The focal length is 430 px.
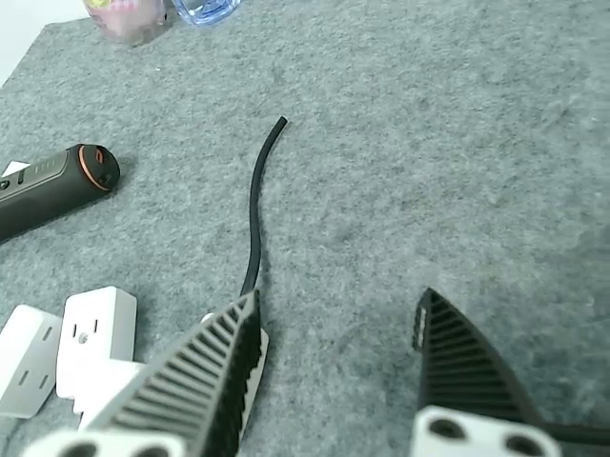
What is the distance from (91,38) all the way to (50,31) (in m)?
0.090

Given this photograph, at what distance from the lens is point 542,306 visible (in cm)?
16.8

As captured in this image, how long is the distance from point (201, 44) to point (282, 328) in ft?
0.888

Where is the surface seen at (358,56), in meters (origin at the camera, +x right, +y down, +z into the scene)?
(0.037, -0.114, 0.286)

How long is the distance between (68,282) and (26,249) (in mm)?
55

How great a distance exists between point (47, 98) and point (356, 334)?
0.373m

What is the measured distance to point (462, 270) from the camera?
186 millimetres

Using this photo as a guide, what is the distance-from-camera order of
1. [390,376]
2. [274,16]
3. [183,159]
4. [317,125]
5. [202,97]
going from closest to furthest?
[390,376], [317,125], [183,159], [202,97], [274,16]

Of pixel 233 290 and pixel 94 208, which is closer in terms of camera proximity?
pixel 233 290

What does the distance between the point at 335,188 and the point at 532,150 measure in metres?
0.096

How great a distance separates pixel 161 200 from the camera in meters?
0.272

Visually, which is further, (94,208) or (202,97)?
(202,97)

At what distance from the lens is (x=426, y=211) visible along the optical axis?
207mm

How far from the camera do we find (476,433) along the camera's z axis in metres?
0.070

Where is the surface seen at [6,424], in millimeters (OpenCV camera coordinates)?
(-151, 99, 217)

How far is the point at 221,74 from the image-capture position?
12.88 inches

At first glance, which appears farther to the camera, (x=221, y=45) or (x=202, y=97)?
(x=221, y=45)

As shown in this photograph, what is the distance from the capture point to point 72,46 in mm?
445

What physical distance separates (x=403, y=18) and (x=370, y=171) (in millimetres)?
133

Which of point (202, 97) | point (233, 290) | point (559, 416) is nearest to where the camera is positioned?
point (559, 416)

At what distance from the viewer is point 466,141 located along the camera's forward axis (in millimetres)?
222

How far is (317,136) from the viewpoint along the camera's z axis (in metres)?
0.258

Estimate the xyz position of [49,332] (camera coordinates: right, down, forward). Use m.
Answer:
(-0.125, 0.051, 0.212)
